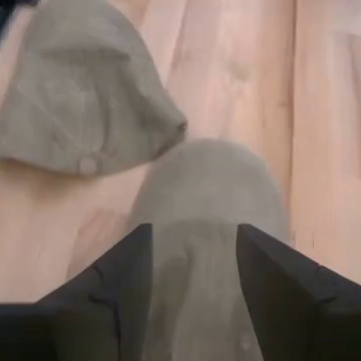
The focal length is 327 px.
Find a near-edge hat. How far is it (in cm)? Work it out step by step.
Position in the image: (84, 90)
Opposite edges: (14, 72), (177, 107)
Size in pixels = sqrt((177 - 14)^2 + (107 - 72)^2) = 167 px
Physical size: about 14.3 cm
Distance = focal length * physical size / size in pixels = 327 * 14.3 / 167 = 28.0 cm
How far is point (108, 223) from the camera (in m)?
0.29
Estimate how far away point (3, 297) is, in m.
0.26
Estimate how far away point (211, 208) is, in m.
0.25
